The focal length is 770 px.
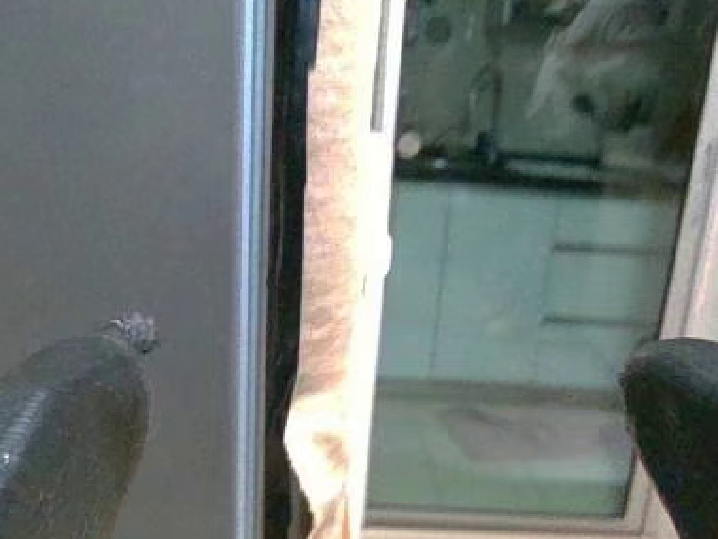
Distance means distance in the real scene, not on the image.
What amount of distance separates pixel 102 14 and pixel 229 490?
0.178m

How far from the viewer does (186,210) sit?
10.35 inches

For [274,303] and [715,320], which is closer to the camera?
[274,303]

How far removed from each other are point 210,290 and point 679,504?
20.5cm

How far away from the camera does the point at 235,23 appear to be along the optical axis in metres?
0.250

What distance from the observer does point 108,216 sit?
10.26 inches

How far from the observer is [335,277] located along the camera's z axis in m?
0.281

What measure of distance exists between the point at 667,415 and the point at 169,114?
205 mm

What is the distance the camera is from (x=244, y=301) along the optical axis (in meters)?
0.273

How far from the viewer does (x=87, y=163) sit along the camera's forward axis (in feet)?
0.840

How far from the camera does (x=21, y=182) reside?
25.5 cm

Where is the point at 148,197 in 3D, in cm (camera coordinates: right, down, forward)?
(-7.3, -2.5, 26.1)

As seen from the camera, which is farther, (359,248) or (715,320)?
(715,320)

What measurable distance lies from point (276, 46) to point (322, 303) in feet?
0.304

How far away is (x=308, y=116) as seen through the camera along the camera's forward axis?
10.41 inches

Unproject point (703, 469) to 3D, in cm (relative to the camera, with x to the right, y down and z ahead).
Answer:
(3.7, 2.2, 8.2)

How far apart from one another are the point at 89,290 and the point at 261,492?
0.337ft

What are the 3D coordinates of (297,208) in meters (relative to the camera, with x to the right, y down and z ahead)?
(-0.022, -0.021, 0.272)

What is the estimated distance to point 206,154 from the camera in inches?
10.19

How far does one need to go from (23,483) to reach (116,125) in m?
0.209

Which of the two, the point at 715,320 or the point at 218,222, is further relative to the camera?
the point at 715,320
